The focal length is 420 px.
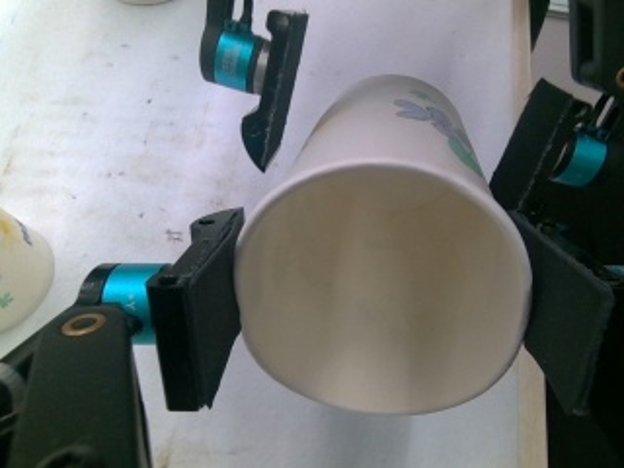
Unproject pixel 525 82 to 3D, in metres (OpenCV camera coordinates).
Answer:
(0.117, -0.083, 0.225)

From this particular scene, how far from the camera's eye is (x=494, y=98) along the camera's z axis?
0.731 ft

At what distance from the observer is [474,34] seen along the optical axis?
0.24 metres

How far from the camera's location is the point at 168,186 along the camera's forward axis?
218mm

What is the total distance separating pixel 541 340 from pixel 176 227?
6.80 inches

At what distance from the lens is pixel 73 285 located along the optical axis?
20.3cm

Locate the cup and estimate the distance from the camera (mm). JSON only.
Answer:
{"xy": [381, 293], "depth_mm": 113}

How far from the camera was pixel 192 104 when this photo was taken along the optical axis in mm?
235

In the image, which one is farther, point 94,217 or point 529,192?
point 94,217

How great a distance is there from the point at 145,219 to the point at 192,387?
153 millimetres

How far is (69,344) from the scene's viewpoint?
67mm

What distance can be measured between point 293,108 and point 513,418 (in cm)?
18.1

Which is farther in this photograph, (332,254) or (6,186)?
(6,186)

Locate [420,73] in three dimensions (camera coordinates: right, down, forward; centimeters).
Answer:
(6.0, -9.0, 23.2)

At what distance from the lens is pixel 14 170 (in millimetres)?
229

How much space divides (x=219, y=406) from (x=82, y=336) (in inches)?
4.89

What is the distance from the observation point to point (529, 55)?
0.761 feet

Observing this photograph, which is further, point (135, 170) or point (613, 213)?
point (613, 213)
